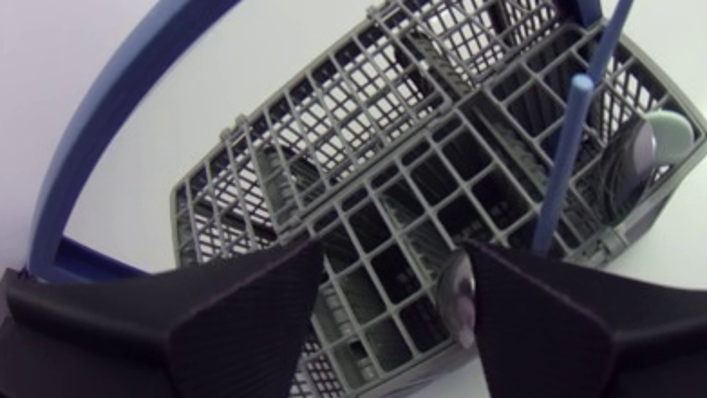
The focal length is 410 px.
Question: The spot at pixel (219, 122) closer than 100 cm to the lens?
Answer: Yes.

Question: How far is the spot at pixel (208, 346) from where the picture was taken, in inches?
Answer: 2.1 in.

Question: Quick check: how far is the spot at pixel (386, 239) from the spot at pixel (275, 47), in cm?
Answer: 33.5 cm.

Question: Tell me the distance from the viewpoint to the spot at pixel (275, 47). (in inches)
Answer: 16.5 in.

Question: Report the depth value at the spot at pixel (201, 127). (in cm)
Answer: 44.1 cm.

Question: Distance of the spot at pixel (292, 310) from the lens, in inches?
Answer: 3.5 in.

